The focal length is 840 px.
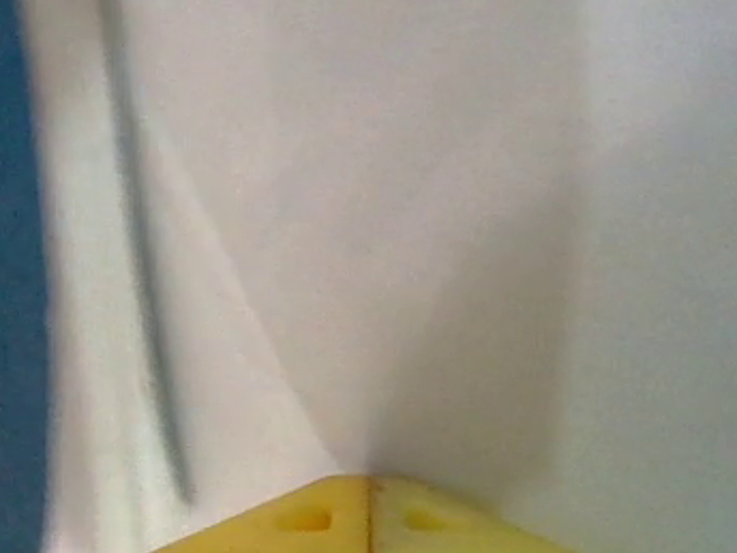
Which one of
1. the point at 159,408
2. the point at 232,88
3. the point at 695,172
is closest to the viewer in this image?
the point at 695,172

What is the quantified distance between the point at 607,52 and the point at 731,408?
2.9 centimetres

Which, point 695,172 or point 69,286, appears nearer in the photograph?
point 695,172

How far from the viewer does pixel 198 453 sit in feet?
0.356

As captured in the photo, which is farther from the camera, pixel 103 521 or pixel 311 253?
pixel 103 521

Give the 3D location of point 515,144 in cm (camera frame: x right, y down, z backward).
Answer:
(1.2, -1.1, -6.7)

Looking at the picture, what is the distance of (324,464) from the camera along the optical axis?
0.096 metres

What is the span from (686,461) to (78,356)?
0.067 meters

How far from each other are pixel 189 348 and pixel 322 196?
31 mm

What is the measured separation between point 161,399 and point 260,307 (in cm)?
2.5

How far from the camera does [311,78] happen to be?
7.5cm

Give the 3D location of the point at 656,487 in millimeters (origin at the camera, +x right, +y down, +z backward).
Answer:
(25, 18, -73)

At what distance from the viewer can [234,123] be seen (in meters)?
0.082

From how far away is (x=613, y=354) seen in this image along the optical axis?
7.0 centimetres

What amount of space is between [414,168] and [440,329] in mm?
16

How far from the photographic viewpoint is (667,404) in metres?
0.069

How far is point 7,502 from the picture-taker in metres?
0.112

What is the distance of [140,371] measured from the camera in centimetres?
10.4

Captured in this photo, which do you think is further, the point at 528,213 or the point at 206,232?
the point at 206,232

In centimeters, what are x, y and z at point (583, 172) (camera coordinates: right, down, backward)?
(1.7, -0.8, -6.4)

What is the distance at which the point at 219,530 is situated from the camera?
79mm

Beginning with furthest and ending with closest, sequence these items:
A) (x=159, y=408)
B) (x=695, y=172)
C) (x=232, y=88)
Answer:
1. (x=159, y=408)
2. (x=232, y=88)
3. (x=695, y=172)

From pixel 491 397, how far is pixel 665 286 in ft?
0.068
